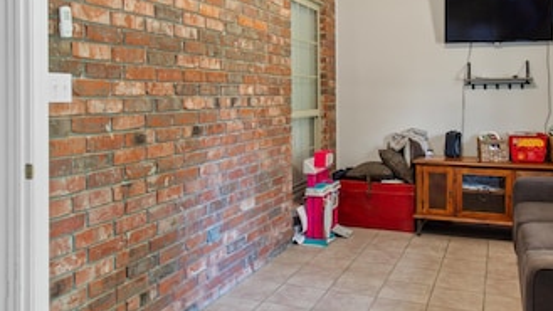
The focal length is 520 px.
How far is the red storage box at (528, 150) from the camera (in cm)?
403.9
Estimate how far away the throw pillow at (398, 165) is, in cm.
443.0
